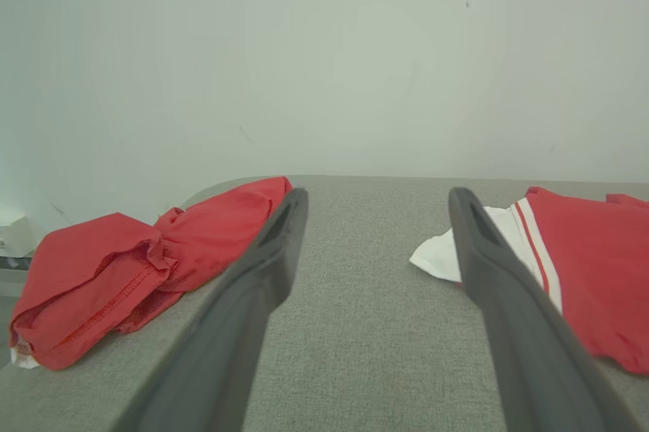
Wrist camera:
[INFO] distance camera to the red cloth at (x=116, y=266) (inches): 10.4
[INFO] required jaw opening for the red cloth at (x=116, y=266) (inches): 3.4
